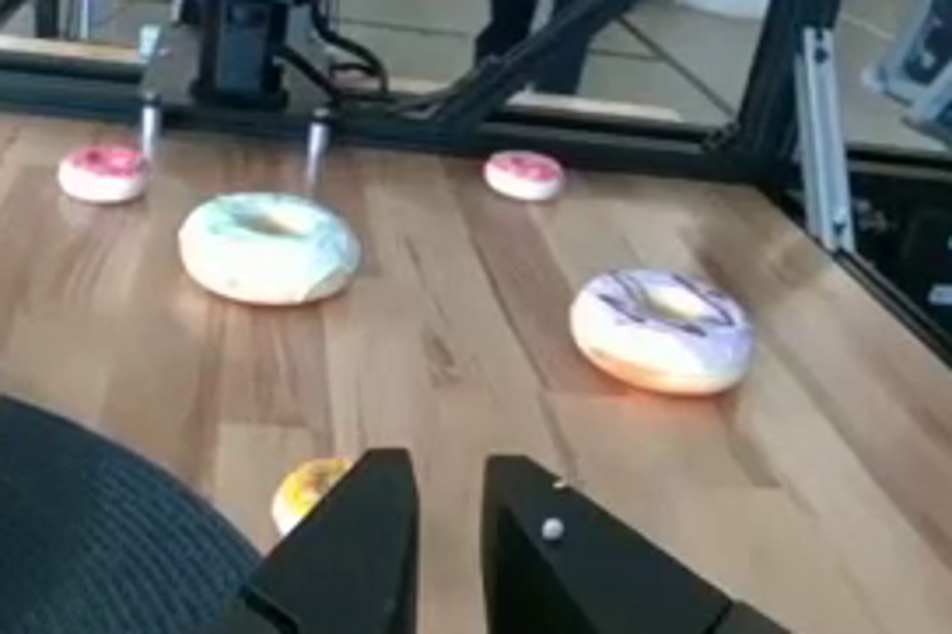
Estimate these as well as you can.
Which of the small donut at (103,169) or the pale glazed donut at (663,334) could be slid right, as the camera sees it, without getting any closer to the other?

The pale glazed donut

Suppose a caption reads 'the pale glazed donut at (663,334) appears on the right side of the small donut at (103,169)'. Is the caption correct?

Yes

